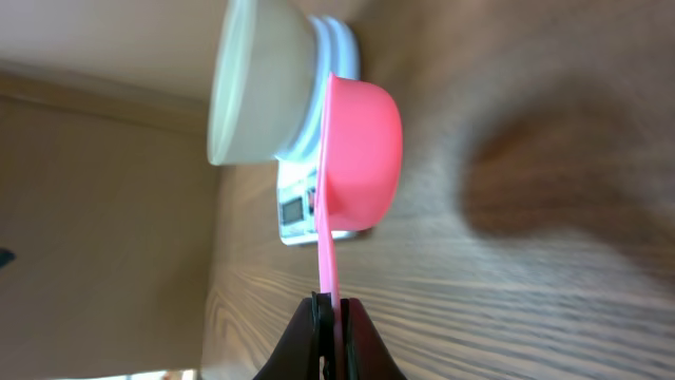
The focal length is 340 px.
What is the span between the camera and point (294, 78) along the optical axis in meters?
0.264

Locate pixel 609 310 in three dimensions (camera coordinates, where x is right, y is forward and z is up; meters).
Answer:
(0.095, 0.117, -0.042)

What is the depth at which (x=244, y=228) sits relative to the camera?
647 mm

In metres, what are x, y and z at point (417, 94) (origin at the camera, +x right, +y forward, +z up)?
(0.055, 0.226, 0.063)

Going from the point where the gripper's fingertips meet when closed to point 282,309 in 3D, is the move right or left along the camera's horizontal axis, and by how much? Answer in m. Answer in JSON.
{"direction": "left", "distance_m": 0.062}

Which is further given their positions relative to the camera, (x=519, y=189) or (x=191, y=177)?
(x=191, y=177)

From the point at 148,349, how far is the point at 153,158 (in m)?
0.519

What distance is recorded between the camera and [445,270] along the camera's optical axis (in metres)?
0.186

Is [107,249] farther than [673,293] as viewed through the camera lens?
Yes

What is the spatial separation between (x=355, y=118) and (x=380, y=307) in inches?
6.15

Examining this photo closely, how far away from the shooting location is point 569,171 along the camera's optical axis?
13.5 cm

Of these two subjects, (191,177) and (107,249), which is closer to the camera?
(107,249)

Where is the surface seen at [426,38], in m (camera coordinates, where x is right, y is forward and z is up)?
(0.061, 0.224, 0.099)

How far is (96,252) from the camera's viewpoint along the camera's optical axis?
0.880 metres

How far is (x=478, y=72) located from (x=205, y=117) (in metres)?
1.016

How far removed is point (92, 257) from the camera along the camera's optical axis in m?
0.874

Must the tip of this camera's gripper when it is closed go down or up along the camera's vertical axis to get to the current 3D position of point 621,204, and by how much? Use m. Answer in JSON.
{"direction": "up", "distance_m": 0.030}

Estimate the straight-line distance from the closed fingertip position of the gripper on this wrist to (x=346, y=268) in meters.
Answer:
0.190

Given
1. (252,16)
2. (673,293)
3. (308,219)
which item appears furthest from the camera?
(308,219)

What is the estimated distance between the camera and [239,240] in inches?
26.17

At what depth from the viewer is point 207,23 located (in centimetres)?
72.0

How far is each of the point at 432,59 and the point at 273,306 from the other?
0.351 meters

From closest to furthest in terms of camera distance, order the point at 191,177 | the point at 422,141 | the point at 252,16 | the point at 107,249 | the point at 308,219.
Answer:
1. the point at 422,141
2. the point at 252,16
3. the point at 308,219
4. the point at 107,249
5. the point at 191,177

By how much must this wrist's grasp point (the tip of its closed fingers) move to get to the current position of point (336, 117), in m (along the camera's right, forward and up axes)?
(0.001, 0.029, 0.061)

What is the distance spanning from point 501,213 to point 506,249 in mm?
17

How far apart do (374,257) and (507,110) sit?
13.3 cm

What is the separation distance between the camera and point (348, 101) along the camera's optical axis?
0.127m
